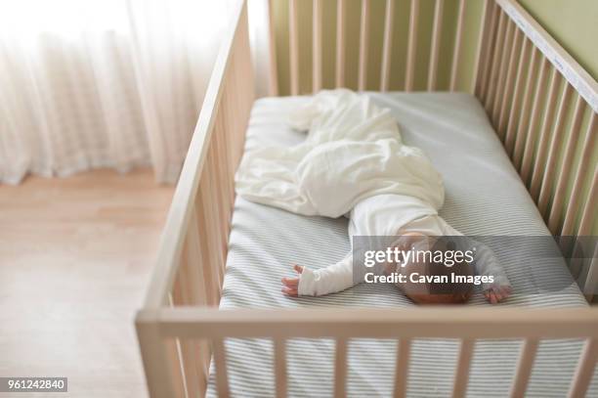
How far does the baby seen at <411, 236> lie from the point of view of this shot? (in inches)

72.4 inches.

